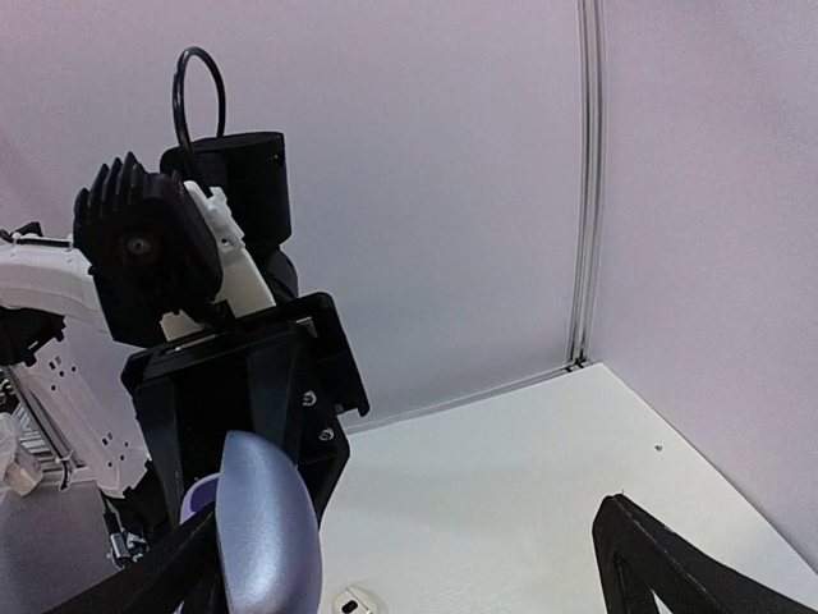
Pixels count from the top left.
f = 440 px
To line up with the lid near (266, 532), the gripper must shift left.
